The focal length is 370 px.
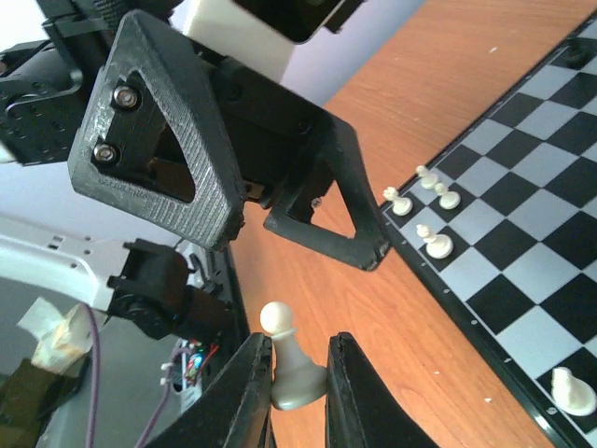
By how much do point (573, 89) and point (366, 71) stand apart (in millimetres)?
344

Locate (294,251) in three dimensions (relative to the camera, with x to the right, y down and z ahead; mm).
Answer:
(-5, 36, 452)

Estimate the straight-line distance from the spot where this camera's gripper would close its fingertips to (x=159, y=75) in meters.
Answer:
0.086

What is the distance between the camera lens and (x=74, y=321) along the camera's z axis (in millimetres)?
742

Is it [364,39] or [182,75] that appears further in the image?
[364,39]

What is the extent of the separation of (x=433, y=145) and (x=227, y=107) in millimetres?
293

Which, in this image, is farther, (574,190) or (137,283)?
(137,283)

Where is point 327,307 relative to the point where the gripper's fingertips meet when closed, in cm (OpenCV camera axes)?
(2.8, 5.2, 26.9)

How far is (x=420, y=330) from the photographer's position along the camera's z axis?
0.284m

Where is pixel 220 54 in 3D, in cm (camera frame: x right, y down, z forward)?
(-3.2, -7.0, 15.2)

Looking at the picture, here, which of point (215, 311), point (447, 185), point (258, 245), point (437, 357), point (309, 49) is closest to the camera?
point (437, 357)

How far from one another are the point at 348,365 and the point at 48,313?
905 mm

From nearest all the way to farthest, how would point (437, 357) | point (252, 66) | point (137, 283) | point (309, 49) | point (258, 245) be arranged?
point (252, 66), point (437, 357), point (137, 283), point (258, 245), point (309, 49)

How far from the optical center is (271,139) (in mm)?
176

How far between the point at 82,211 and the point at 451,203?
0.636 meters

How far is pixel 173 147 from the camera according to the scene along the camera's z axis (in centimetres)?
15.1

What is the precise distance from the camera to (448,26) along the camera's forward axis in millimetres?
491

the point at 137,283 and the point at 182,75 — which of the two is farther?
the point at 137,283

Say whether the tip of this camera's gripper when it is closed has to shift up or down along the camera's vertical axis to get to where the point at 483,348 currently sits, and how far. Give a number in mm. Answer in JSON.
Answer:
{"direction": "down", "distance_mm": 48}

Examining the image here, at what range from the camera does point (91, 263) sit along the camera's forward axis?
0.361m

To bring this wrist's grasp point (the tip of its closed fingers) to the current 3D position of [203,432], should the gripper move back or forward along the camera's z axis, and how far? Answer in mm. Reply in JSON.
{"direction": "back", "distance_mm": 46}

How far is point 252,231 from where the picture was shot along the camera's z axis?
0.553 m

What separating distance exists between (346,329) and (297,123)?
0.221 meters

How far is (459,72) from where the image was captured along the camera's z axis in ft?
1.385

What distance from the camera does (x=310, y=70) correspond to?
2.101ft

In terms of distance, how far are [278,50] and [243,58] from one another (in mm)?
15

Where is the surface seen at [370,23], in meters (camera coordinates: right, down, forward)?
(0.126, -0.343, 0.626)
